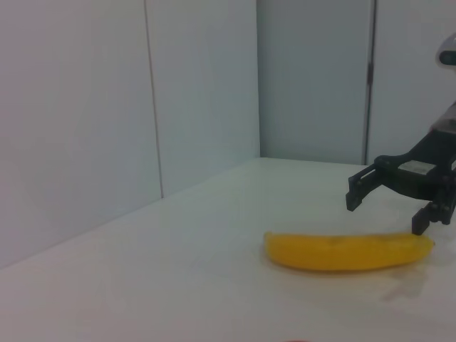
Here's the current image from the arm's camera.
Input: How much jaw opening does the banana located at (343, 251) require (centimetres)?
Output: 3.8 cm, roughly.
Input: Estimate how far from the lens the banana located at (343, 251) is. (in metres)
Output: The camera is 0.460 m from the banana located at (343, 251).
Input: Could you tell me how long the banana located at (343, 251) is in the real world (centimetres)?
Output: I'd guess 18.1 cm.
